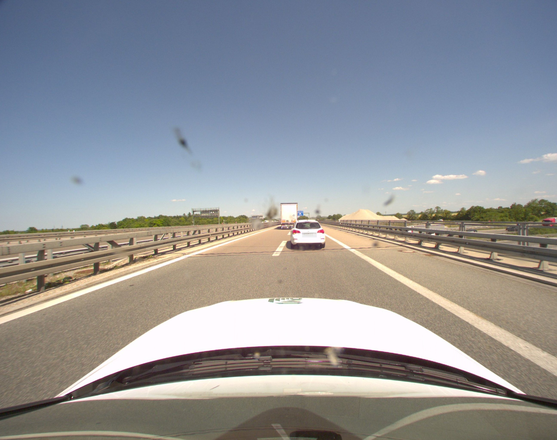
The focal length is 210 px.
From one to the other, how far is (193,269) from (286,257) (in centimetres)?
335

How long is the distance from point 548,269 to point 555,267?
400mm

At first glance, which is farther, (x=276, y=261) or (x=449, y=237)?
(x=449, y=237)

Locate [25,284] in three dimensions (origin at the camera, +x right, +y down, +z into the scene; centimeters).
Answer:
(-693, 176, 563)

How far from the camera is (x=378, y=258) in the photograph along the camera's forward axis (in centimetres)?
776

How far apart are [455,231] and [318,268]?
606cm

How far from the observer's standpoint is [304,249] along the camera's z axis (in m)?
10.2

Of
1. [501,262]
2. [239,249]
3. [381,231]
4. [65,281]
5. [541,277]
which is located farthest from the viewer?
[381,231]

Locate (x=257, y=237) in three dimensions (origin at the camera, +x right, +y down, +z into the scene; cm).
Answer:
(-212, 159, 1791)

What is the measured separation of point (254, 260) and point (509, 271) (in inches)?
287

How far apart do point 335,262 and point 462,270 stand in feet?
11.4

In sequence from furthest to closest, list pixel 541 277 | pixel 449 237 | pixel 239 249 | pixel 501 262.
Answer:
pixel 239 249 > pixel 449 237 > pixel 501 262 > pixel 541 277

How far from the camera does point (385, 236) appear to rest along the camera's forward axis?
14.9 metres

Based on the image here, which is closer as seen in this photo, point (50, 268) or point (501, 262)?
point (50, 268)

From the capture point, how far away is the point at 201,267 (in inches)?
264

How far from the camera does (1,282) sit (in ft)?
12.9

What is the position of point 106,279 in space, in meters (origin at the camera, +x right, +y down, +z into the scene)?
(-4.66, 1.58, 5.52)

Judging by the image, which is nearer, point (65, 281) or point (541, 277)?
point (541, 277)

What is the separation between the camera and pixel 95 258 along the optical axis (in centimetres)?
580

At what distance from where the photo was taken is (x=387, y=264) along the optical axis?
6.64 meters

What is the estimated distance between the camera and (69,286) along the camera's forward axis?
5.03 m

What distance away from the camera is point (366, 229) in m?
18.3

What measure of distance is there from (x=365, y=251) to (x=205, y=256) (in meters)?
7.01
